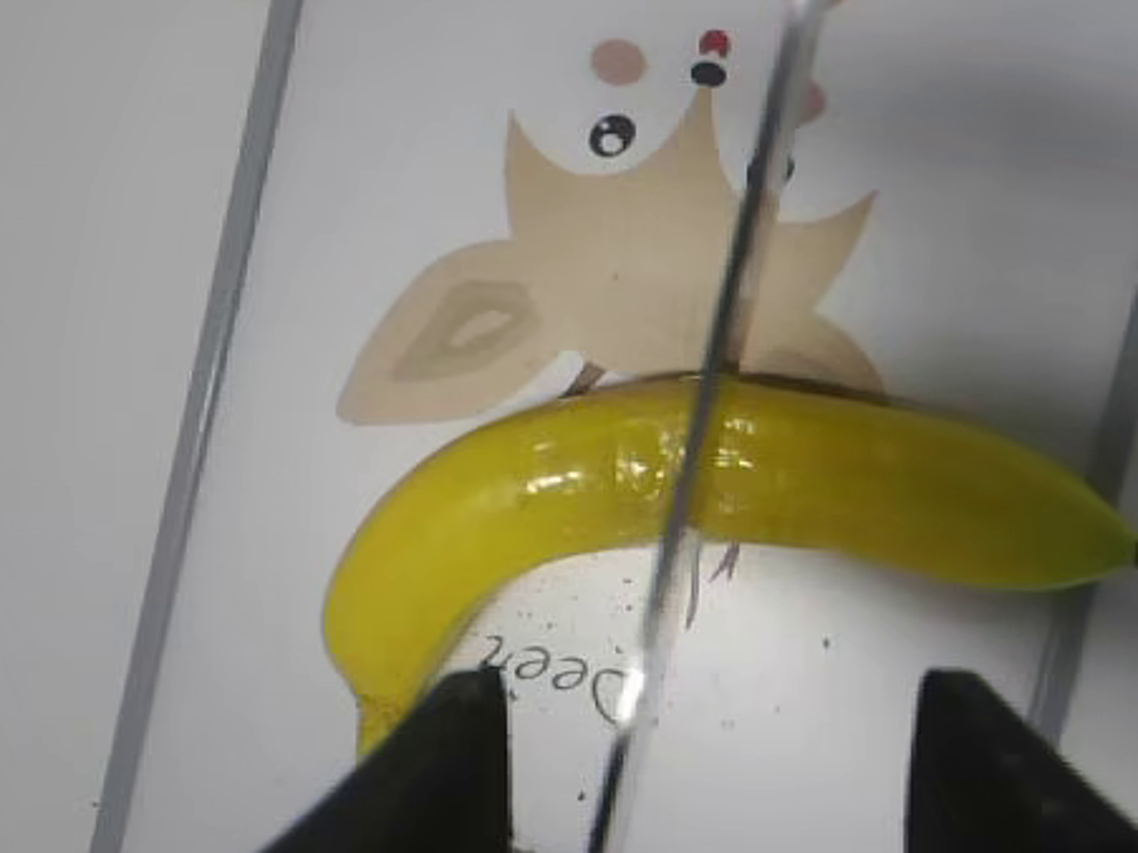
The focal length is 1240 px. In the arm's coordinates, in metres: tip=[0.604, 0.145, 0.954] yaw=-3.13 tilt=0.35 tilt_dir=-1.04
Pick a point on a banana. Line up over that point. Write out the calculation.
Banana: pixel (927, 495)
Where the gripper would land: (811, 542)
Offset right in the image ≈ 0.022 m
Offset up in the image ≈ 0.011 m
Image right, in the arm's axes = (cos(yaw), sin(yaw)) = (cos(-3.13), sin(-3.13)) = (-1.000, -0.012)
Image up, in the arm's axes = (-sin(yaw), cos(yaw)) = (0.012, -1.000)
Move = offset right × image right + offset up × image up = 0.022 × (-1.000, -0.012) + 0.011 × (0.012, -1.000) = (-0.022, -0.011) m
Target = tip + move = (0.604, 0.145) + (-0.022, -0.011) = (0.582, 0.134) m
Distance to move = √((-0.022)² + (-0.011)²) = 0.025 m
Lined up before moving (within 0.02 m)? 0.025 ≥ 0.02, so no
